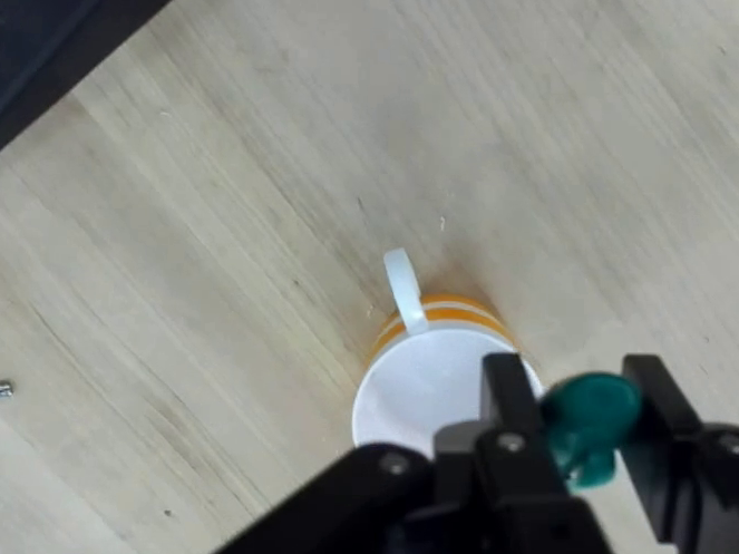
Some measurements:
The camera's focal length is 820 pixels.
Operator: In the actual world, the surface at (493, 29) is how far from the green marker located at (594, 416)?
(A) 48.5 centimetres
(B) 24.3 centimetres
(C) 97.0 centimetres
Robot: (B)
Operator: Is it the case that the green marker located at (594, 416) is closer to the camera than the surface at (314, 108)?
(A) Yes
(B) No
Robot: (A)
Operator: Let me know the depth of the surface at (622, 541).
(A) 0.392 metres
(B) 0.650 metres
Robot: (A)
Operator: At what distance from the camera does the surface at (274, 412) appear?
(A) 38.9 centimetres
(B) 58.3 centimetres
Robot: (A)
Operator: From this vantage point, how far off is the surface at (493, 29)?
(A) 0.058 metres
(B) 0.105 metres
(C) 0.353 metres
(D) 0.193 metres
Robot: (C)
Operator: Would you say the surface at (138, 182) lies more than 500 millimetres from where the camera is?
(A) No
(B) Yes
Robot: (A)
